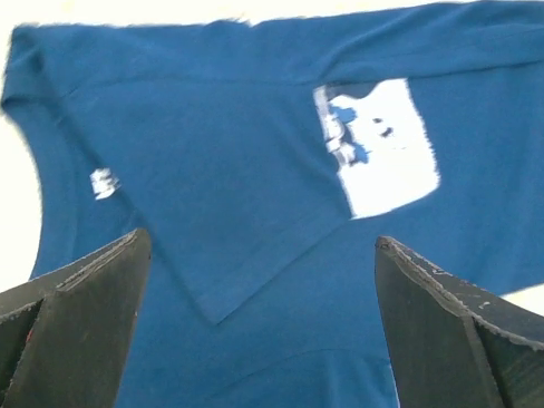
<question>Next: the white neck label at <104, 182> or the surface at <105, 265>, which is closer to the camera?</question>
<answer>The surface at <105, 265>.</answer>
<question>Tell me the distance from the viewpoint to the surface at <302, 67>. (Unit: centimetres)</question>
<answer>39.8 cm.</answer>
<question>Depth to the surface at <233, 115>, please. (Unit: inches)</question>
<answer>14.7 in.</answer>
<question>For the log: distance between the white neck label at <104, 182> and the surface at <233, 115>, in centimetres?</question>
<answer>11.9 cm.</answer>
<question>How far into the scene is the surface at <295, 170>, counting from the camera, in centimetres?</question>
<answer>38.0 cm.</answer>
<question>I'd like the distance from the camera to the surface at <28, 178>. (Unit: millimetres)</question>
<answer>319 mm.</answer>
